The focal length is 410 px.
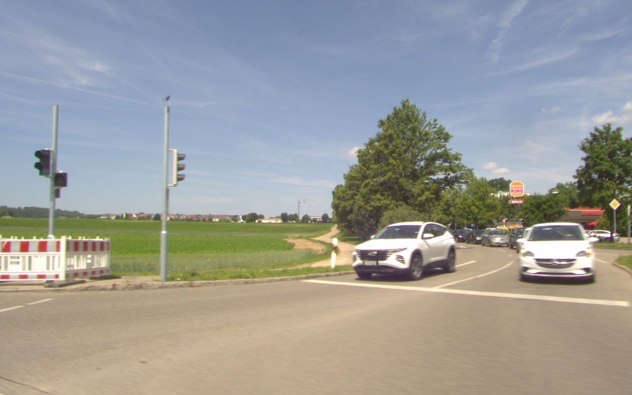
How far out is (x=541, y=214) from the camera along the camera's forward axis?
5146 centimetres

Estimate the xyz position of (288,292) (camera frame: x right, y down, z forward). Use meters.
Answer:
(-0.62, 2.07, 9.27)

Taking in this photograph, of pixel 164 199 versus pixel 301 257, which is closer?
pixel 164 199

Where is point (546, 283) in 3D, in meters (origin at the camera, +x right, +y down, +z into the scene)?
(5.77, 2.06, 9.89)

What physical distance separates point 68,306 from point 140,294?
1555 mm

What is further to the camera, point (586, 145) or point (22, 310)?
point (586, 145)

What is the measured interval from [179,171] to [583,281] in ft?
35.0

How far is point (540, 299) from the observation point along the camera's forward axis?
7677 millimetres

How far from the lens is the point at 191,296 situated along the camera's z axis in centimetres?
874

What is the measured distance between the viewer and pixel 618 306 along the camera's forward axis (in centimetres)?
679

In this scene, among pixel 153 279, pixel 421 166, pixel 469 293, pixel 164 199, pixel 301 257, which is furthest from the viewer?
pixel 421 166

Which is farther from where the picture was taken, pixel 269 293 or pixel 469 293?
pixel 269 293

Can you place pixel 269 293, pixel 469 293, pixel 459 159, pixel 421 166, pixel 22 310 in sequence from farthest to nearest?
1. pixel 421 166
2. pixel 459 159
3. pixel 269 293
4. pixel 469 293
5. pixel 22 310

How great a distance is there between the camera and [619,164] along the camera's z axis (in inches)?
1478

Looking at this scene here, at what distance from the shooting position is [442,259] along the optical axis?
12.7 m

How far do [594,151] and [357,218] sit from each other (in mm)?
24631

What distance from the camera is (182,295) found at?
8838 millimetres

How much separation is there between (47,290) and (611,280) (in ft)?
44.2

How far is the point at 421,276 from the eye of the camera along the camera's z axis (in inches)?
444

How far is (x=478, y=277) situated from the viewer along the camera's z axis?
11.8 m

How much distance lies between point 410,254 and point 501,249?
22456mm

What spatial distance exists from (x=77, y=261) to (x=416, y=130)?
2374 centimetres

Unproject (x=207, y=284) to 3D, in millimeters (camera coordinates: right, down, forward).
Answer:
(-2654, 2077, 10254)
